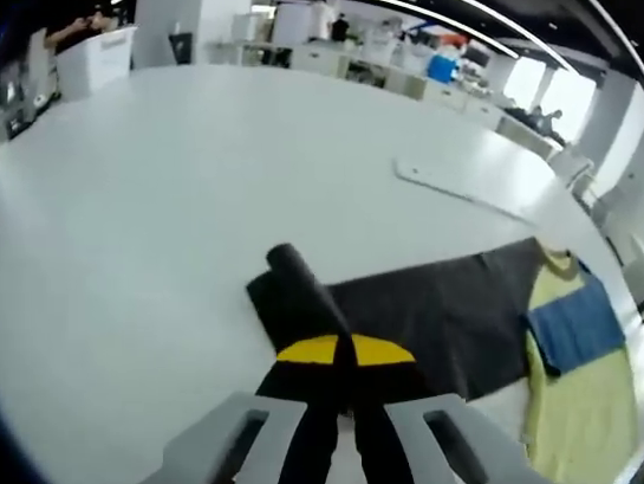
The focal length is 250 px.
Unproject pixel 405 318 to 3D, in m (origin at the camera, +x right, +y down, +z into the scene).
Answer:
(0.061, 0.057, 0.172)

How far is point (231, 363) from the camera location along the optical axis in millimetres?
137

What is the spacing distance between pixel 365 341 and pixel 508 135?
133.09 inches

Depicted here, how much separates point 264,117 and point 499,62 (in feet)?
23.655

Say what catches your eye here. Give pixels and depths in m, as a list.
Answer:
- dark sleeve [416,318]: 0.173 m

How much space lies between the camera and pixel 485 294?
20.1cm

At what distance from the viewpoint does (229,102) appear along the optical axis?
42.8 centimetres

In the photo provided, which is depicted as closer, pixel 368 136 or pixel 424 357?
pixel 424 357

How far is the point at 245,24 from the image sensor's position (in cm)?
145.3

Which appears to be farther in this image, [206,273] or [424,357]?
[206,273]

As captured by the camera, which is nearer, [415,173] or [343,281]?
[343,281]

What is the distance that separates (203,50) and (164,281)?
248.4cm

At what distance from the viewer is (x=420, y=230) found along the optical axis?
251mm

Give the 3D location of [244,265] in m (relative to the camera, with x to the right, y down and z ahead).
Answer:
(-0.061, 0.019, 0.189)

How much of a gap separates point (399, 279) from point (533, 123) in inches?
109.09

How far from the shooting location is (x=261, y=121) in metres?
0.374

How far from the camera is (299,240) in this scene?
21.5cm

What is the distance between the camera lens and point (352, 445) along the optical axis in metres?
0.112
